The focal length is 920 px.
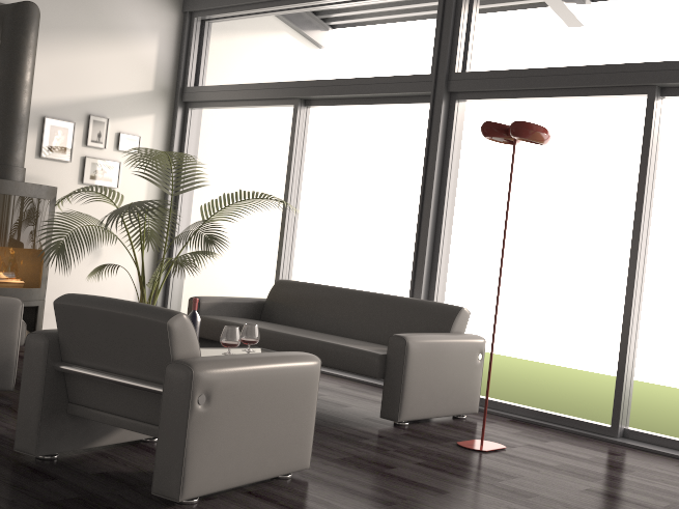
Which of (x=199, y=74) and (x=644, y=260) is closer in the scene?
(x=644, y=260)

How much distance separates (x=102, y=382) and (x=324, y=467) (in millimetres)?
1115

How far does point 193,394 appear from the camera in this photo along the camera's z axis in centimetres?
339

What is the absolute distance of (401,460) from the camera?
14.8ft

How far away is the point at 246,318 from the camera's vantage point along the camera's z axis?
22.7 feet

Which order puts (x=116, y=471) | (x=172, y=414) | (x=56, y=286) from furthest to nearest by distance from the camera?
(x=56, y=286), (x=116, y=471), (x=172, y=414)

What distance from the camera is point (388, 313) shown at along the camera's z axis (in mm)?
6275

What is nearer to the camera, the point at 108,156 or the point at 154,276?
the point at 154,276

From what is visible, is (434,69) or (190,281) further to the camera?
(190,281)

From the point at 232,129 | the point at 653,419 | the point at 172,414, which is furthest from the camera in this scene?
the point at 232,129

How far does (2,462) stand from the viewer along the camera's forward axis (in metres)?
3.81

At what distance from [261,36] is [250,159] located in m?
1.28

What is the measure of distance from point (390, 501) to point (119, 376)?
120cm

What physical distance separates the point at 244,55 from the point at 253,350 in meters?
4.83

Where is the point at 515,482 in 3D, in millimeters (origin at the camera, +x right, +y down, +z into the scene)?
(833, 1078, 4301)

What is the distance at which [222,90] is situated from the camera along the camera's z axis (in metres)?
8.45

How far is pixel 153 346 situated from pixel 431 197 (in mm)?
3484

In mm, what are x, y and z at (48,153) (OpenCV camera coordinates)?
(-2487, -861, 8025)

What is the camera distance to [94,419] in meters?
3.83

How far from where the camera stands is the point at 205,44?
8.93m

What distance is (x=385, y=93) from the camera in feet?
23.2

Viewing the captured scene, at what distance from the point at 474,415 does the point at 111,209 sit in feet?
13.6

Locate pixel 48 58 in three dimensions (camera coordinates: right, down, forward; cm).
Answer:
(-247, -167, 797)
